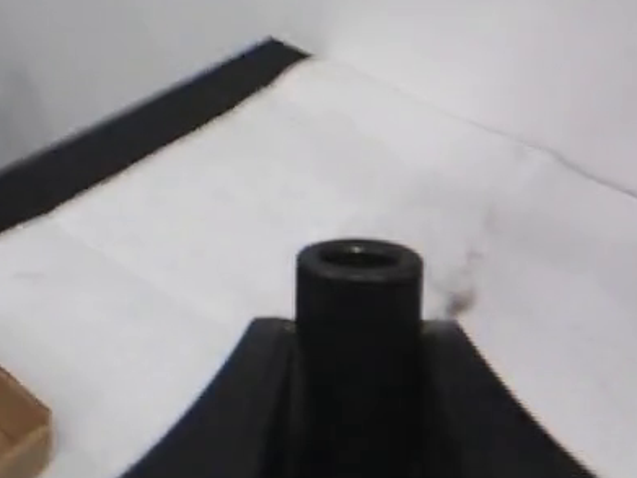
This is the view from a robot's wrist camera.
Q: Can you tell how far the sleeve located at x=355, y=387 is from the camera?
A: Approximately 10.6 centimetres.
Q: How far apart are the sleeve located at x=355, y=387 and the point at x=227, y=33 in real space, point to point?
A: They're about 80.4 centimetres apart.
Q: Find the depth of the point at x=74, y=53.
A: Maybe 103.7 centimetres.
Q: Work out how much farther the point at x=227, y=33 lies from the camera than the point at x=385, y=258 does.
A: by 75.3 centimetres
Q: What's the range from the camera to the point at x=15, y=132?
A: Close to 122.8 centimetres.
